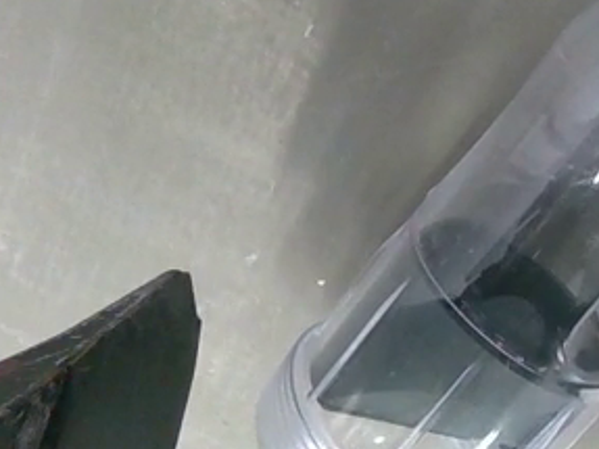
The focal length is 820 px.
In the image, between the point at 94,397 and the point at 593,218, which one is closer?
the point at 94,397

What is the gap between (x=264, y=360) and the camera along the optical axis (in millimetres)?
210

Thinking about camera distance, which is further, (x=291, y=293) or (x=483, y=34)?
(x=291, y=293)

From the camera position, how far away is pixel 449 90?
167mm

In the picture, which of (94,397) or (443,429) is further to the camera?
(443,429)

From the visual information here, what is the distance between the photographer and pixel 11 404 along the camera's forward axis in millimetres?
91

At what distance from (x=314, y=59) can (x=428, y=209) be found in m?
0.044

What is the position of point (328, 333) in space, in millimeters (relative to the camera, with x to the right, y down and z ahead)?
(6, 20, 155)

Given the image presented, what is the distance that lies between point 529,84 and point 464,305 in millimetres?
49

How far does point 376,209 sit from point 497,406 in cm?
5.9

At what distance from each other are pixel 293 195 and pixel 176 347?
0.058m

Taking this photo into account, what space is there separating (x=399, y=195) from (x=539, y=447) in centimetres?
6.3

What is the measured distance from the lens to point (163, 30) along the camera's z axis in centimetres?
17.8

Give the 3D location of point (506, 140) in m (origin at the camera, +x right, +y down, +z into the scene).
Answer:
(0.037, -0.015, 0.142)

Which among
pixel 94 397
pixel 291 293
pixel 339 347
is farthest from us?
pixel 291 293

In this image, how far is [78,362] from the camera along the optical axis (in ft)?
0.340

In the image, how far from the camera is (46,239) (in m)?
0.211

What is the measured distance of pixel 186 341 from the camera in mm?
145

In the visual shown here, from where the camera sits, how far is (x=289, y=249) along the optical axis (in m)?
0.194

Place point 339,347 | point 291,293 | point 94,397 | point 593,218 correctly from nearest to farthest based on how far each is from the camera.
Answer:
point 94,397 → point 593,218 → point 339,347 → point 291,293

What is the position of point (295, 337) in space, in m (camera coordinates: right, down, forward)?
(0.000, 0.027, 0.205)

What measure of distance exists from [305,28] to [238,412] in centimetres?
10.4

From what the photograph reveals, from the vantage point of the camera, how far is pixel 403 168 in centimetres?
17.8
